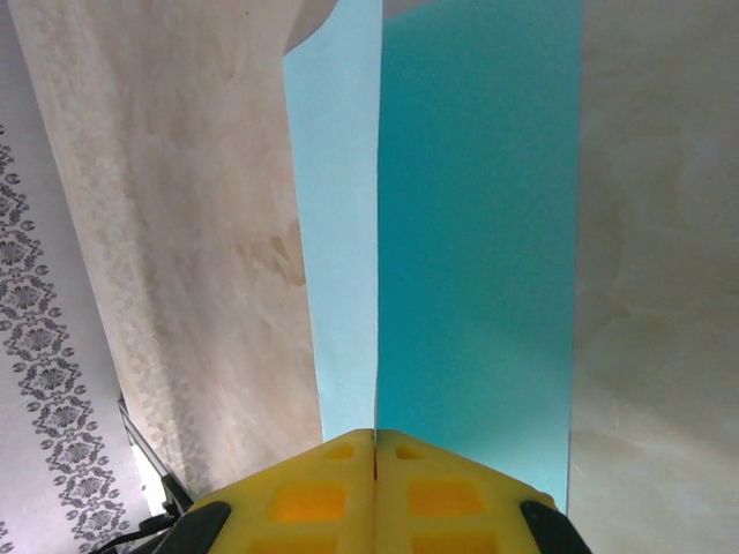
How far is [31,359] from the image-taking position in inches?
23.56

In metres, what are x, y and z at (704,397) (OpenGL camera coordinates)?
(0.062, -0.021, -0.082)

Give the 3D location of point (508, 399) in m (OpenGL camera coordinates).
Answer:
(0.035, -0.030, -0.115)

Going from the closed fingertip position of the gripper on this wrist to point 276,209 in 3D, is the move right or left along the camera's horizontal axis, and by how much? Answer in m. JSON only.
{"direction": "left", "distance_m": 0.037}

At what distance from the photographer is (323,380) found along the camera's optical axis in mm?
187

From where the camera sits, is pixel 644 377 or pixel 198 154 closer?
pixel 644 377

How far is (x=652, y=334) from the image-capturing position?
8.6cm

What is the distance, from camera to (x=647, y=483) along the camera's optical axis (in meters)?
0.095

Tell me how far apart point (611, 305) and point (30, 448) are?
762 millimetres

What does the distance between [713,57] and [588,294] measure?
1.79 inches

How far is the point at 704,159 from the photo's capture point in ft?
0.240

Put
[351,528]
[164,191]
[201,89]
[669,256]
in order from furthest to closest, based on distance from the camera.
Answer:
[164,191], [201,89], [669,256], [351,528]

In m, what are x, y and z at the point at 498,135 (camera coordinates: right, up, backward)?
(0.028, 0.032, -0.099)

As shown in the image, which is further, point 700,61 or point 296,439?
point 296,439

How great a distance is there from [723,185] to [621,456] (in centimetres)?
5.9

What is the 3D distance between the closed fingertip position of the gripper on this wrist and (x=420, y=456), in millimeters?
18

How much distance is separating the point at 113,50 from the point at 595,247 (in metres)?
0.305

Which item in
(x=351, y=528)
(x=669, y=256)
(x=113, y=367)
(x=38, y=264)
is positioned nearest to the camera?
(x=351, y=528)

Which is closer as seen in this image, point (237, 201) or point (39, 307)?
point (237, 201)

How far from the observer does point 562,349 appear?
0.101 meters

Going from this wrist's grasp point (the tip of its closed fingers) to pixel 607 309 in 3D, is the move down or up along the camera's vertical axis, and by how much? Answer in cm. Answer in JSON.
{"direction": "up", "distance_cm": 3.0}

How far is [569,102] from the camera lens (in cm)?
8.6

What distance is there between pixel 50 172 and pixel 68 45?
0.976 ft

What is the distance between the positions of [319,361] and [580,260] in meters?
0.118

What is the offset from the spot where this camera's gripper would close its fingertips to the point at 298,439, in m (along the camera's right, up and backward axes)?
(-0.036, -0.042, -0.129)

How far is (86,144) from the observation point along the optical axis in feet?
1.290

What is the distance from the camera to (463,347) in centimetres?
12.2
